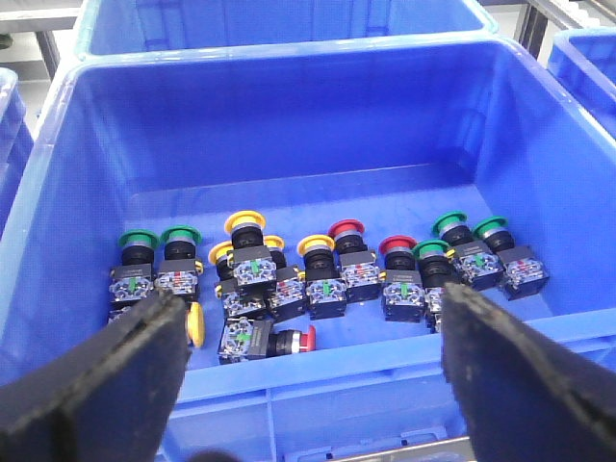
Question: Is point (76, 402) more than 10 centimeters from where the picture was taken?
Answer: nope

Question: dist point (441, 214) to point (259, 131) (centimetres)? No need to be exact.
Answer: 22 centimeters

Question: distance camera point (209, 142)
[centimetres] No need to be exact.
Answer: 50 centimeters

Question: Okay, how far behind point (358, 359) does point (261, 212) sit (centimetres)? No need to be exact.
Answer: 28 centimeters

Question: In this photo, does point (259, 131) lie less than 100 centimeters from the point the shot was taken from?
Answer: yep

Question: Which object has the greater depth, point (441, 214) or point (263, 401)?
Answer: point (441, 214)

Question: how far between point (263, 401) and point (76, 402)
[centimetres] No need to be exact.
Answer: 20 centimeters

